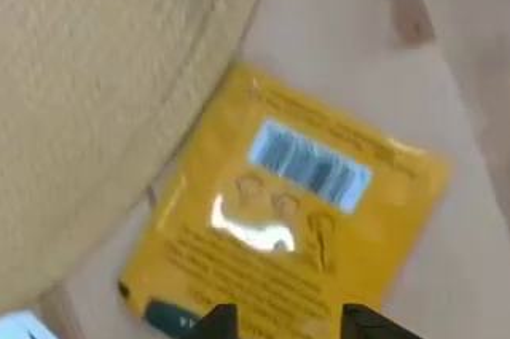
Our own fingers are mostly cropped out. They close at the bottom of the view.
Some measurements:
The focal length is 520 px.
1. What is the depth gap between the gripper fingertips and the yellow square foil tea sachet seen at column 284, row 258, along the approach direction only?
approximately 3.1 centimetres
